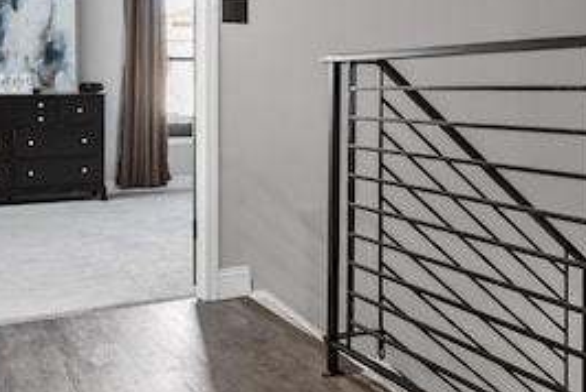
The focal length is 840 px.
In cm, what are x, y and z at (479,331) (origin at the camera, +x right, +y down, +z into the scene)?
(96, 69, 431)

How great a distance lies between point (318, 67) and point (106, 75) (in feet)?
13.2

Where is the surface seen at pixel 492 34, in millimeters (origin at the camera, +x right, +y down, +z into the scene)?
(1030, -835, 4202)

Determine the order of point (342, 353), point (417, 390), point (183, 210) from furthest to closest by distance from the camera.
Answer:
point (183, 210) > point (342, 353) > point (417, 390)

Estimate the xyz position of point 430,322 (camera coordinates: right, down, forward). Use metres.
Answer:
(0.69, 0.62, 4.18)

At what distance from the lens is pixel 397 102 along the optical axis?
3.94 m

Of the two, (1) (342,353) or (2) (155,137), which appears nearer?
(1) (342,353)

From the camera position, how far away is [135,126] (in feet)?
24.2

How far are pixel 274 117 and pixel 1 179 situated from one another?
374 centimetres

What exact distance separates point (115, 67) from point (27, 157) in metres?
1.12

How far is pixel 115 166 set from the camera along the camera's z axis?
24.6 feet

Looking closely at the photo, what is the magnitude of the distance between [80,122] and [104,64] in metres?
0.68

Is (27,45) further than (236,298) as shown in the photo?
Yes

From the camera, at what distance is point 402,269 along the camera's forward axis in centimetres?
400

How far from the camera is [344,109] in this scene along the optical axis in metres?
3.70

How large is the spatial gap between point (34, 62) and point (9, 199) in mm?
1111

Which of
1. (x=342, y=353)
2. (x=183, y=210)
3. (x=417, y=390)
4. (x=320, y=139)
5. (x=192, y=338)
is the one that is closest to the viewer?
(x=417, y=390)

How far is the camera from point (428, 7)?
4021 mm

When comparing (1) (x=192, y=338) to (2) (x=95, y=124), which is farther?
(2) (x=95, y=124)

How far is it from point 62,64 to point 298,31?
3914mm

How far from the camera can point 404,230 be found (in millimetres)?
4024

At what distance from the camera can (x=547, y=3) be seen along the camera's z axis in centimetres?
432

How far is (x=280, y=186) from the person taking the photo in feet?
12.2
